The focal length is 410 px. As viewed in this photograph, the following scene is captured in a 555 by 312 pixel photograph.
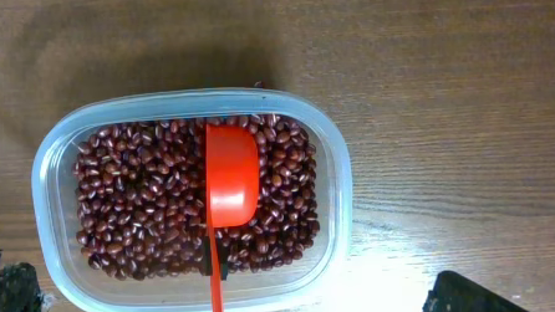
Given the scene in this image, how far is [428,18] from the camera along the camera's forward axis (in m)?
0.270

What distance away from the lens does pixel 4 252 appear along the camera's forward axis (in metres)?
0.270

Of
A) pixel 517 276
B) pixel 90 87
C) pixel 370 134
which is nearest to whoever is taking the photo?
pixel 90 87

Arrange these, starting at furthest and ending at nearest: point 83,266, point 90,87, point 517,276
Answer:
point 517,276 → point 90,87 → point 83,266

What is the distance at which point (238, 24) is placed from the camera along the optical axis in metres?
0.255

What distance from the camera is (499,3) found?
10.76 inches

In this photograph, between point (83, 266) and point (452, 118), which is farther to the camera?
point (452, 118)

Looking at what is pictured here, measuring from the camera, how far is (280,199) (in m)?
0.232

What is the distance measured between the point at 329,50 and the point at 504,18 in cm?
11.8

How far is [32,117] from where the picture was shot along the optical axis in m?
0.252

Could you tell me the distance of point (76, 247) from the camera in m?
0.213

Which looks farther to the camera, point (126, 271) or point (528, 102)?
point (528, 102)

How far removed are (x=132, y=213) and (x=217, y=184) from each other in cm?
5.7

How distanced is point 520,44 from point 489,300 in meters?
0.256

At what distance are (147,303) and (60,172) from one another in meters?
0.085

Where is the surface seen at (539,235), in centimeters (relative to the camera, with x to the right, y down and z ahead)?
(19.1, 5.8, 31.7)

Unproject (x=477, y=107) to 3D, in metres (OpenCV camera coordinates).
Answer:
(0.136, -0.034, 0.288)

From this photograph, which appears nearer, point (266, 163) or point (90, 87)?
point (266, 163)

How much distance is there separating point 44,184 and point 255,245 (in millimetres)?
118

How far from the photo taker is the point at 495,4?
0.896 feet

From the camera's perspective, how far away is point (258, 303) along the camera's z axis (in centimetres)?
21.8

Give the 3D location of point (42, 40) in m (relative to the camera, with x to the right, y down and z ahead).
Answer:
(-0.150, -0.074, 0.242)

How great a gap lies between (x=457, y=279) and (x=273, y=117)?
14.0 centimetres
